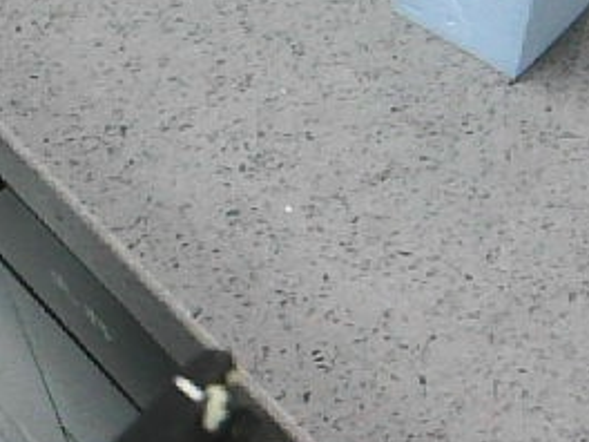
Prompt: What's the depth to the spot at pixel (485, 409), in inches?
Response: 13.0 inches.

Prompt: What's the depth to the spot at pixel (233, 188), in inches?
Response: 14.9 inches.

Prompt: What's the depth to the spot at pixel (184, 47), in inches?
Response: 16.4 inches.

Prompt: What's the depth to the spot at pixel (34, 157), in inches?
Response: 15.2 inches.

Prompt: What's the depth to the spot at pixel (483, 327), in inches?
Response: 13.6 inches.

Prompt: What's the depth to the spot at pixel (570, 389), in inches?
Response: 13.1 inches.

